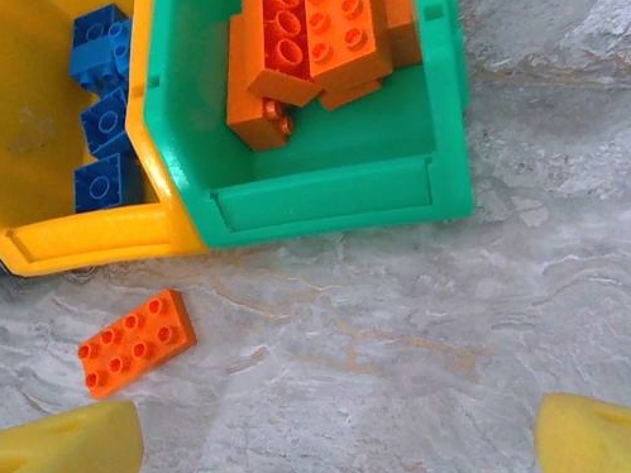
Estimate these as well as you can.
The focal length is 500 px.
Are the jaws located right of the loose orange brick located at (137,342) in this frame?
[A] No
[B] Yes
B
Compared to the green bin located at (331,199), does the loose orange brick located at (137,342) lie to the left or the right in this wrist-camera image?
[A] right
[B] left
B
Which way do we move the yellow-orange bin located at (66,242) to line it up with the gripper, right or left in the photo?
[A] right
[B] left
A
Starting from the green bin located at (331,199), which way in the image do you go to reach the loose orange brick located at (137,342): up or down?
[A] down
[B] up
A
